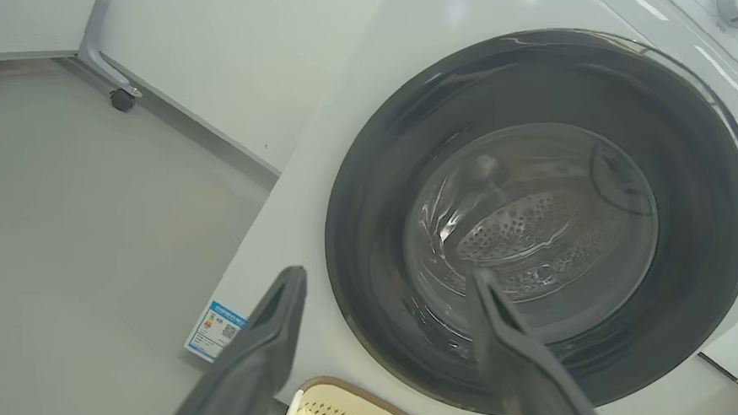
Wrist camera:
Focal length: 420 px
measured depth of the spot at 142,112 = 122.4 centimeters
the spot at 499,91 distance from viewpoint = 42.7 centimeters
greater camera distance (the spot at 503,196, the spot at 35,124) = the spot at 35,124
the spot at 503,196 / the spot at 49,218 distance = 76.8 centimeters
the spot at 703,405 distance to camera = 194.2 centimeters
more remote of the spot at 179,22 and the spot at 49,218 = the spot at 179,22
